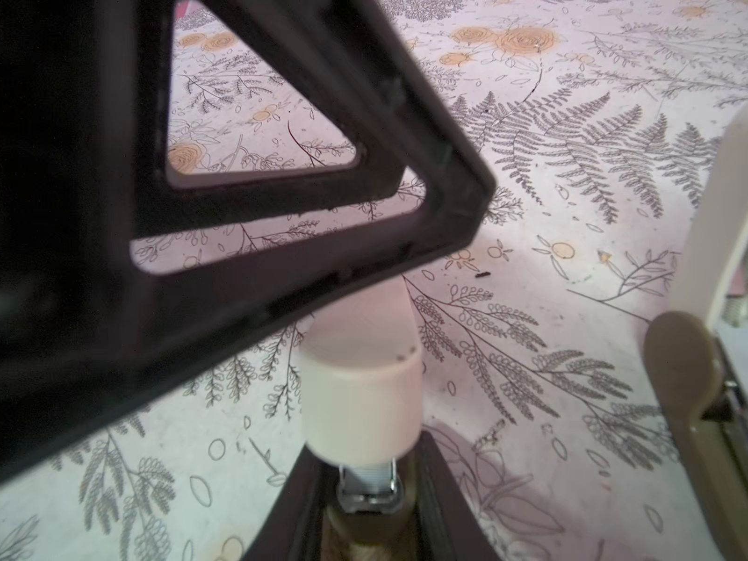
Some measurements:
- How far should the hand move laterally to line up with the small stapler at <733, 347>, in cm?
= right 9.9
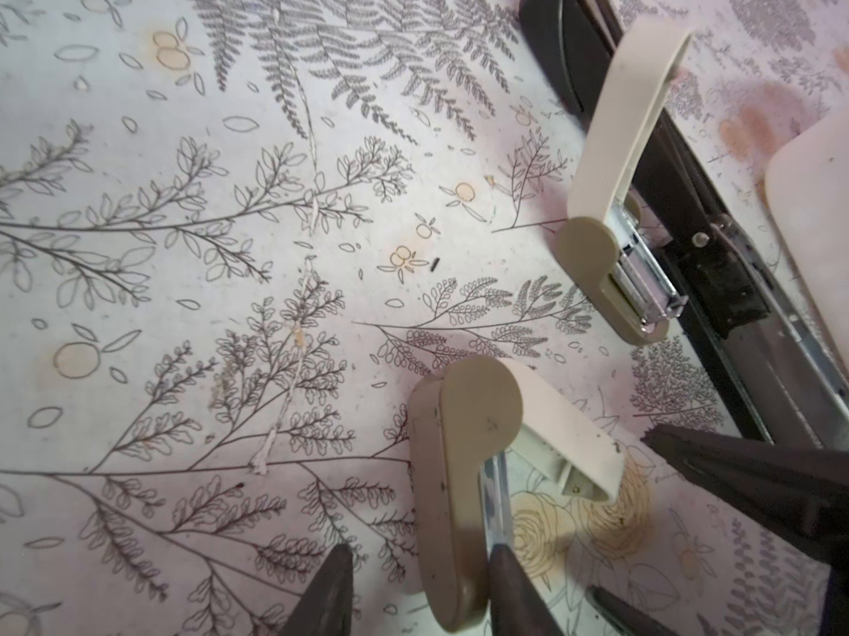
- How far should the hand move laterally to line up with the small beige stapler at <602, 250>, in cm?
= right 7.2
